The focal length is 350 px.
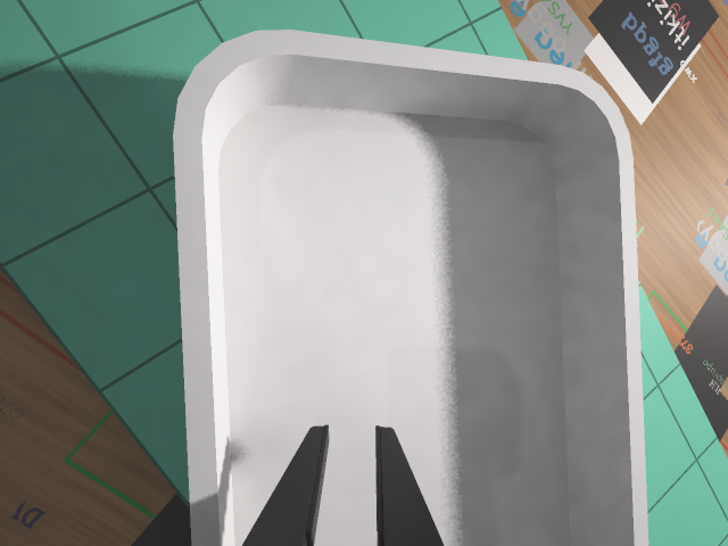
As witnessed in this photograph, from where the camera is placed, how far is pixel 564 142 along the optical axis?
150 millimetres

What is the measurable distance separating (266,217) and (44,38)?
89 millimetres

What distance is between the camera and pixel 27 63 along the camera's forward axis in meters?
0.11

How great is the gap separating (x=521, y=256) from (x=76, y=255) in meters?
0.17

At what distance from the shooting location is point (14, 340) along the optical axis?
0.11m

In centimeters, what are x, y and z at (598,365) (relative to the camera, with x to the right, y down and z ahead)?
(9.6, 3.8, 14.4)

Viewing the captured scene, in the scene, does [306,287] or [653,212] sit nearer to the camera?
[306,287]

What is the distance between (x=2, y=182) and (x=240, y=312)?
83 millimetres

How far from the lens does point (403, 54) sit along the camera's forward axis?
0.361 ft

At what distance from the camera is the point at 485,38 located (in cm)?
15.6

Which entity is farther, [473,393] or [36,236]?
[473,393]

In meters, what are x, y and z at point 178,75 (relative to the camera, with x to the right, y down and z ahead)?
(-0.065, -0.069, 0.124)

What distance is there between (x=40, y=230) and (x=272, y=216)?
0.238 ft

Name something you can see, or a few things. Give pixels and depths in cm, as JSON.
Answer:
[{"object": "tray", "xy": [410, 289], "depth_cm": 14.3}]

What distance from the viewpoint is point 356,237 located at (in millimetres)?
137

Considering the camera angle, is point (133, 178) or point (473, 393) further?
point (473, 393)

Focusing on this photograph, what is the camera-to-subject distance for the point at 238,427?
0.12 m

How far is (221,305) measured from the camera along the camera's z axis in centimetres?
11.7
